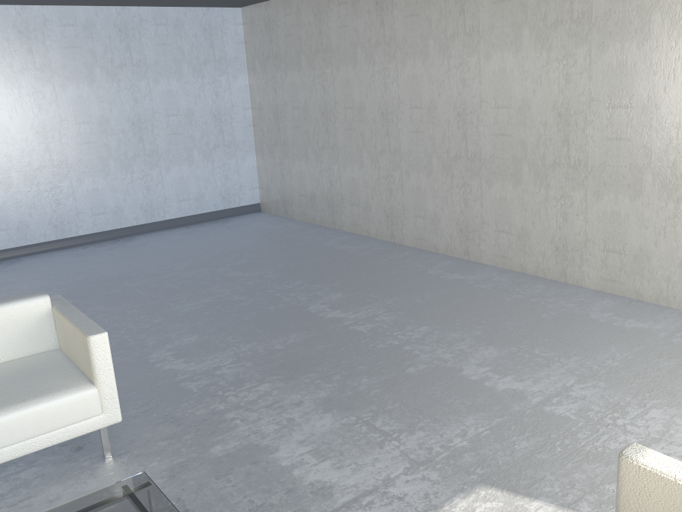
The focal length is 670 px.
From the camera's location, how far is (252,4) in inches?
307

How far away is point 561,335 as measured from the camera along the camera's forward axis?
4.08 metres

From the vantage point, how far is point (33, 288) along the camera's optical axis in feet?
19.3

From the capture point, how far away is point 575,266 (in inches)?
195

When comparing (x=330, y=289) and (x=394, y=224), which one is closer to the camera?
(x=330, y=289)

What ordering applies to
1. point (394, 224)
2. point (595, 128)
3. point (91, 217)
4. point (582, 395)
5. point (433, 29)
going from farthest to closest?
1. point (91, 217)
2. point (394, 224)
3. point (433, 29)
4. point (595, 128)
5. point (582, 395)

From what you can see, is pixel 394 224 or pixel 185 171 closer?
pixel 394 224

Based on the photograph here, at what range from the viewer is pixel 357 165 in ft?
22.5

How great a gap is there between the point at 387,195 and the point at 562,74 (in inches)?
89.6

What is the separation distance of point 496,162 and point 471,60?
85cm

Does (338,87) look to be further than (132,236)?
No

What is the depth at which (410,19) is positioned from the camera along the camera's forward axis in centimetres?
583

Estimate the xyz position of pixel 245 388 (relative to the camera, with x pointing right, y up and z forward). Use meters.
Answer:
(-0.52, -0.73, 3.68)

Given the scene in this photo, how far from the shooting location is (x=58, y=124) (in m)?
7.10

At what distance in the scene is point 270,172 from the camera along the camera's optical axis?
8.32 metres

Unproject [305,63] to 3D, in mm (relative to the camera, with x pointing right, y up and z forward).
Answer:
(-378, 2073, 7230)

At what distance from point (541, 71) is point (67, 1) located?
4.69 metres

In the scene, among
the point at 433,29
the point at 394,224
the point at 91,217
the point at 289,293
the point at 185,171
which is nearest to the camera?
the point at 289,293

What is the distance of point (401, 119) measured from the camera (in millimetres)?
6180

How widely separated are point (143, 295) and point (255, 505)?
3166mm

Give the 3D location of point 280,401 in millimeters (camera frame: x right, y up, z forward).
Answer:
(-317, -759, 3505)

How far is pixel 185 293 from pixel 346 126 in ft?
8.30

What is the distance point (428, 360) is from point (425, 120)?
9.03ft
